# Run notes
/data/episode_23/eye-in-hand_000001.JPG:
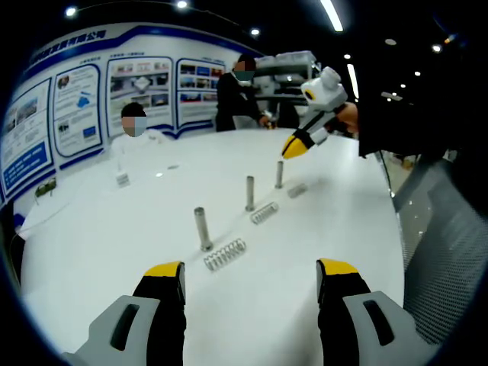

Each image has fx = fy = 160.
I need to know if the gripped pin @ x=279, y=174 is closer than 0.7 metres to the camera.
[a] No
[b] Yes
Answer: b
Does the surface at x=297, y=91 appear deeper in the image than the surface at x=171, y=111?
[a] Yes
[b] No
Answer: a
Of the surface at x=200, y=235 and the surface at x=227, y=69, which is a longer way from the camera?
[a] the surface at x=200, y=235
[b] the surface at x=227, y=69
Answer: b
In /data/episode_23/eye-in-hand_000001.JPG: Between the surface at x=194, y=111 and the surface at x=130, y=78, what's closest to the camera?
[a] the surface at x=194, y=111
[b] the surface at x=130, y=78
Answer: b
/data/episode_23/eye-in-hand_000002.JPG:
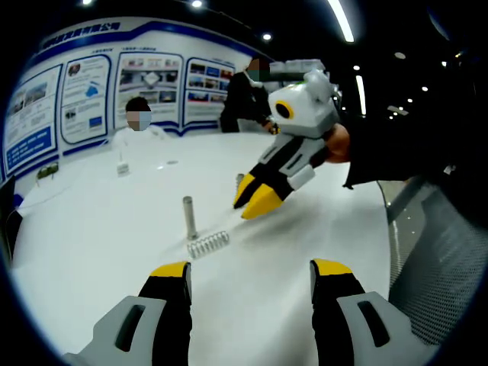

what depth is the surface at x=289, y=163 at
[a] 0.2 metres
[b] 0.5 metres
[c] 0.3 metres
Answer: a
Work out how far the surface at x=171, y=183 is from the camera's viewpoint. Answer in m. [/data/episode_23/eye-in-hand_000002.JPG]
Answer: 0.3 metres
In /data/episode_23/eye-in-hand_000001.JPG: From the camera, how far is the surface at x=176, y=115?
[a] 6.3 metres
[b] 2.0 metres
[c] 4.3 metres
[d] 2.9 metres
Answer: b
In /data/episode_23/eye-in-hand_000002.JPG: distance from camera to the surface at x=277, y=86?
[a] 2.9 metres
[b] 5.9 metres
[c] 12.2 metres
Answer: a
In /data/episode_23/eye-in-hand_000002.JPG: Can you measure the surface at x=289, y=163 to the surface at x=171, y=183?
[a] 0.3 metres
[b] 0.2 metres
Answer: a
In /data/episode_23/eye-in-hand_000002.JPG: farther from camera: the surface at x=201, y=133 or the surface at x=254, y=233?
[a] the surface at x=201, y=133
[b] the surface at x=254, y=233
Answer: a
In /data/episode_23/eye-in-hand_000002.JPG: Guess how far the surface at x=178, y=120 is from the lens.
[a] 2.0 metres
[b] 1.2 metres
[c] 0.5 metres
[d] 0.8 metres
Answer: a
